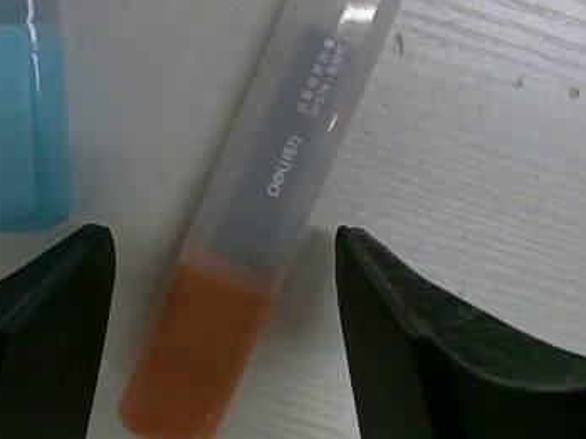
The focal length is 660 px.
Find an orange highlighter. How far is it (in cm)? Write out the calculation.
Pixel: (328, 41)
Endpoints: (212, 179), (307, 220)
Size in the image = √((307 - 212)² + (220 - 179)²) = 103 px
Actual size ≈ 2.5 cm
Distance = focal length · actual size / size in the image = 660 · 2.5 / 103 = 16.0 cm
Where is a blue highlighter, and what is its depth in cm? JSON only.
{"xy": [14, 115], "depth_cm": 14.1}
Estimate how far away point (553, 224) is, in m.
0.158
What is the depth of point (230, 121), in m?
0.155
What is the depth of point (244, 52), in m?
0.154
